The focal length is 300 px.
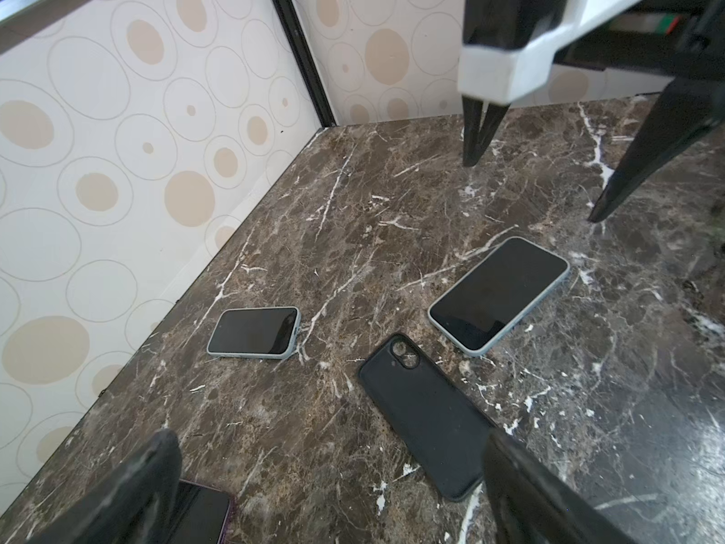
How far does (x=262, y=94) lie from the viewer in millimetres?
683

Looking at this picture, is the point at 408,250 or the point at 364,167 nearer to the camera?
the point at 408,250

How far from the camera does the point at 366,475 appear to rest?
0.975ft

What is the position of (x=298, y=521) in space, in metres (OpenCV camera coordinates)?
(-0.063, 0.225, 0.290)

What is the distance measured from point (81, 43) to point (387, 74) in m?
0.563

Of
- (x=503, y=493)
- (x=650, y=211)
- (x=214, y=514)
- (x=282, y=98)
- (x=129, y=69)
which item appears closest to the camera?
(x=503, y=493)

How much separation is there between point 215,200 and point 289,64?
37.0 cm

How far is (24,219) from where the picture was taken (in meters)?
0.393

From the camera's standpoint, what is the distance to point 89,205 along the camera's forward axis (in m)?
0.454

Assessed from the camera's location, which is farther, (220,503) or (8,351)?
(8,351)

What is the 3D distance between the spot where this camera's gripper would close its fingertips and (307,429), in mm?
277

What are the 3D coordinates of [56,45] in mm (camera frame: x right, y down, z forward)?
(-437, -303, 389)

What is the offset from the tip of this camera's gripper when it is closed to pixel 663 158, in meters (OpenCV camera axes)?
(0.162, -0.105, 0.078)

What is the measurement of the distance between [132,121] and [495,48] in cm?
59.2

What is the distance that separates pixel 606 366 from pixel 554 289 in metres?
0.085

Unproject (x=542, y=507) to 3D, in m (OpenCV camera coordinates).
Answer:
(0.040, 0.049, 0.073)

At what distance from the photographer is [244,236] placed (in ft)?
2.017

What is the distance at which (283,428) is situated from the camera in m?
0.349

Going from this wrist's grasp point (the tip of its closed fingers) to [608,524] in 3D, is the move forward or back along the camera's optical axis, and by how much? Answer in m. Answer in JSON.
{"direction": "back", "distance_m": 0.028}

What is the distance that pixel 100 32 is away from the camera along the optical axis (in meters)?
0.427

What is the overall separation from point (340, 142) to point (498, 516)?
2.354 ft

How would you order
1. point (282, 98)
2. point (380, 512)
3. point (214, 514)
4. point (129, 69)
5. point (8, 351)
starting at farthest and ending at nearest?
point (282, 98), point (129, 69), point (8, 351), point (214, 514), point (380, 512)

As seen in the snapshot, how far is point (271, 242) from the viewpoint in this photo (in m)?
0.573

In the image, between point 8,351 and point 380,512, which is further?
point 8,351

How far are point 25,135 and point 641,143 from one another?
2.164ft

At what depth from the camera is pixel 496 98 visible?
0.141 metres

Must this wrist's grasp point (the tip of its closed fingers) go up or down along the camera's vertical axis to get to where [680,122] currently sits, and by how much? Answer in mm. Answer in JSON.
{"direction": "up", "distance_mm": 115}
